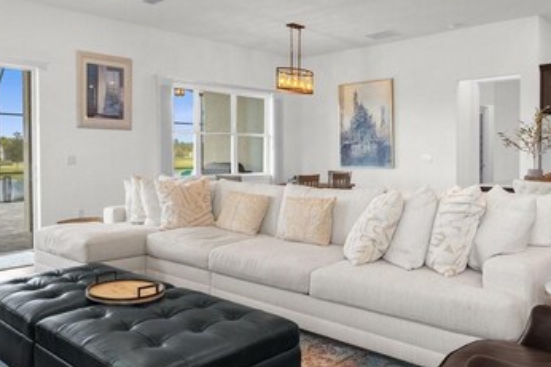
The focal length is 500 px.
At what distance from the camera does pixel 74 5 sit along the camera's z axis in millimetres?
5433

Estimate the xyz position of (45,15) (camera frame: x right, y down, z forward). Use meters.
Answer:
(-2.65, -1.93, 5.36)

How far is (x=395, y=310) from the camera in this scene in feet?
9.15

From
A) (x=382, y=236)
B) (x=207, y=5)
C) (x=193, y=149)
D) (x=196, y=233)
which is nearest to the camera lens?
(x=382, y=236)

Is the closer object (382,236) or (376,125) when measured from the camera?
(382,236)

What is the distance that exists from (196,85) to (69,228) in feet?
12.1

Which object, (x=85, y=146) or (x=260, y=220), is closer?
(x=260, y=220)

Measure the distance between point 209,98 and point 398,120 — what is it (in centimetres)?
292

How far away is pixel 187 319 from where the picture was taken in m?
2.25

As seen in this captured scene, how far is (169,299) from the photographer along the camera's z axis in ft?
8.40

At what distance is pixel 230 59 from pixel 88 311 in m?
6.01

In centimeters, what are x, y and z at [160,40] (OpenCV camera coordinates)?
(-161, -197, 666)

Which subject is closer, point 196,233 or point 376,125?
point 196,233

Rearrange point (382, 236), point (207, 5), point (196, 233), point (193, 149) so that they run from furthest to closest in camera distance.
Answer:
point (193, 149) > point (207, 5) > point (196, 233) > point (382, 236)

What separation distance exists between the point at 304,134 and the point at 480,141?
8.98ft

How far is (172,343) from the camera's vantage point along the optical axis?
1.97 m

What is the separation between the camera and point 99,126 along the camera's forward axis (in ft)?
19.5

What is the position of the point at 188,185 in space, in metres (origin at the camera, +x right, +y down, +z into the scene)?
(-0.82, 0.02, 4.58)

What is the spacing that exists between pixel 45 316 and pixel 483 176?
761cm

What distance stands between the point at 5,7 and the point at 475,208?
16.2 feet

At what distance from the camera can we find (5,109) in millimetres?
5581

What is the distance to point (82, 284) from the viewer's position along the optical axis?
2.71 metres

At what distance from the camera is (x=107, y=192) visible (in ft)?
20.0
